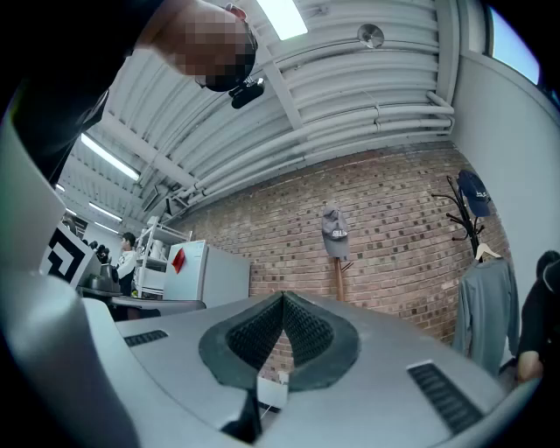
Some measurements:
Question: Compared with the point at column 268, row 146, is the wooden coat stand near column 339, row 275 farther from the camera? Answer yes or no.
Answer: No

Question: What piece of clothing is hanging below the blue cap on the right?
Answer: a grey long-sleeved top

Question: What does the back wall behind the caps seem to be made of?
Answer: brick

Question: is the camera less than 30 inches away from the point at column 314, row 147
Answer yes or no.
Answer: No

Question: How much distance separates the camera from the point at column 253, row 106 in inches? A rough figure will do. Spell it out.
Answer: Forty-four inches

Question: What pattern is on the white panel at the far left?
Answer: a bold black-and-white square marker pattern

Question: What's the depth to the grey cap near column 332, row 229 in inches? A rough figure will do. Spell it out.
Answer: Twenty-four inches

